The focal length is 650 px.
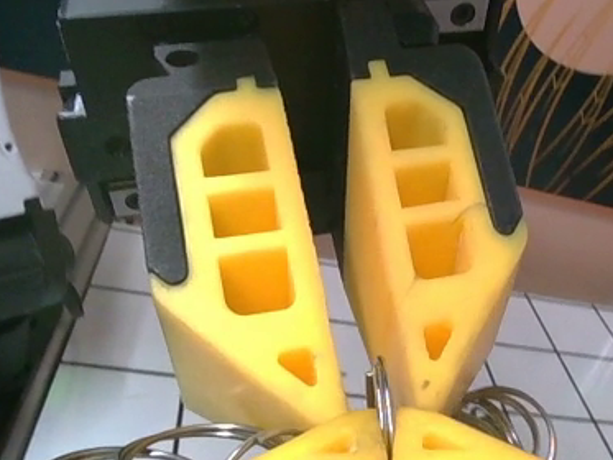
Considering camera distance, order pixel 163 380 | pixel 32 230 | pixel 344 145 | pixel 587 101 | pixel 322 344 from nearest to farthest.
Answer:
pixel 322 344
pixel 344 145
pixel 32 230
pixel 163 380
pixel 587 101

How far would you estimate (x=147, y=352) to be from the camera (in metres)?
0.574

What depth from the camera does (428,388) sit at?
9.7cm

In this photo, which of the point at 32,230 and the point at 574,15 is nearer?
the point at 32,230

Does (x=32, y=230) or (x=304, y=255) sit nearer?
(x=304, y=255)

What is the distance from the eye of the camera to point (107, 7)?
0.128m

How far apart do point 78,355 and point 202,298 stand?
1.614 ft

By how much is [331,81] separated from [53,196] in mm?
652

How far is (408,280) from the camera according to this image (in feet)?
0.344

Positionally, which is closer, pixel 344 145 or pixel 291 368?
pixel 291 368

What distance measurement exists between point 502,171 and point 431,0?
0.055 m

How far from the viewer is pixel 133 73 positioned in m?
0.135

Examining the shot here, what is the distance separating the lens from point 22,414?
491mm

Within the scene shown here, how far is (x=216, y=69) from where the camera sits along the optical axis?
12.3 centimetres

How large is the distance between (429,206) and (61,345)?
50.9 cm

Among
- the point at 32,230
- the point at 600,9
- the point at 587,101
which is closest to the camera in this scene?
the point at 32,230

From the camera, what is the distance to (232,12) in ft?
0.423

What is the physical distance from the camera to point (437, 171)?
0.115 metres

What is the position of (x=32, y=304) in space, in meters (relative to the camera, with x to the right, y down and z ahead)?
(-0.178, 0.049, 0.447)

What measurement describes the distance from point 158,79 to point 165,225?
31 millimetres

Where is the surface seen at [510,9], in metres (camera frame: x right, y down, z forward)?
(0.225, -0.245, 0.691)

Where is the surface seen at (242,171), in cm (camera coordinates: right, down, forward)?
(-1.2, -1.1, 12.1)
